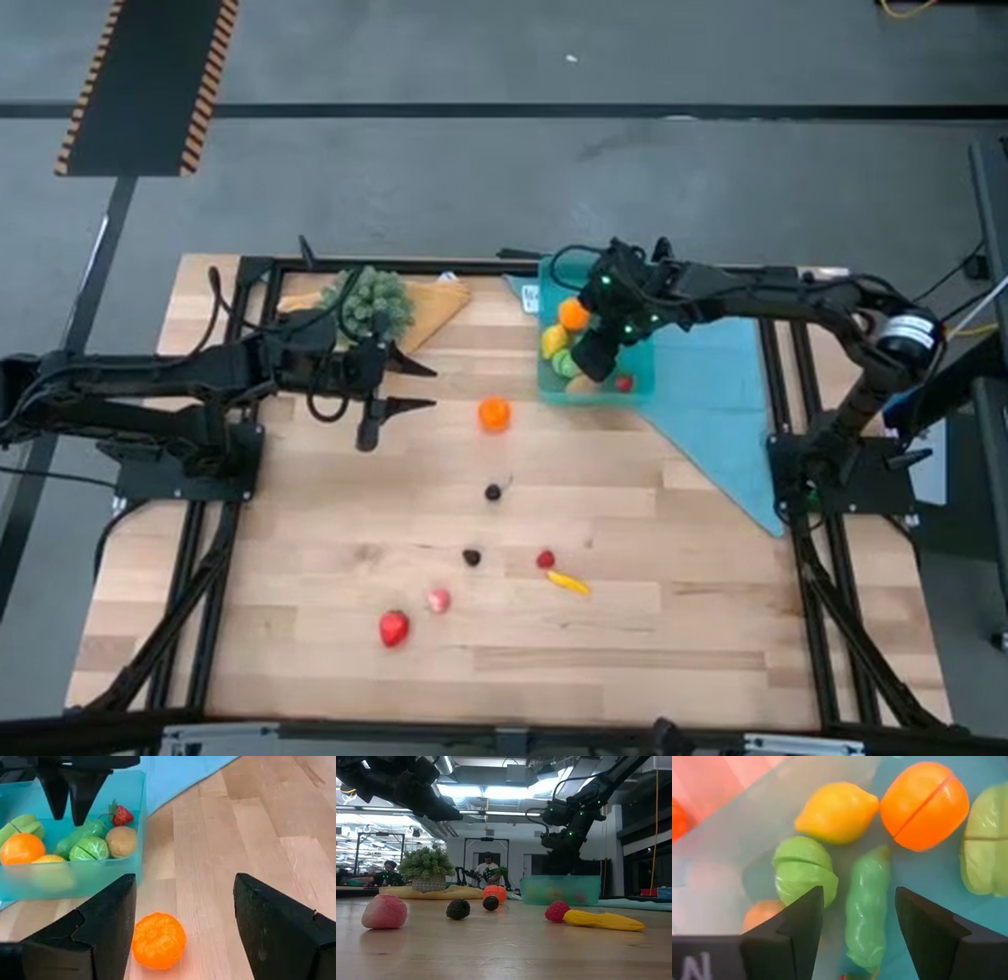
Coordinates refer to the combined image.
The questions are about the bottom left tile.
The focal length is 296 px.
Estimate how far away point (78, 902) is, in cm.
34.6
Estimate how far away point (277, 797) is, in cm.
45.9
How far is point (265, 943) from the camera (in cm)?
8.1
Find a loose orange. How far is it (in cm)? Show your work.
Position in the image: (158, 939)
Opposite edges: (154, 969), (164, 912)
Apparent span = √((164 − 154)² + (969 − 912)²) = 58 px
Real span ≈ 4.9 cm
Distance = focal length × real span / apparent span = 296 × 4.9 / 58 = 25.0 cm
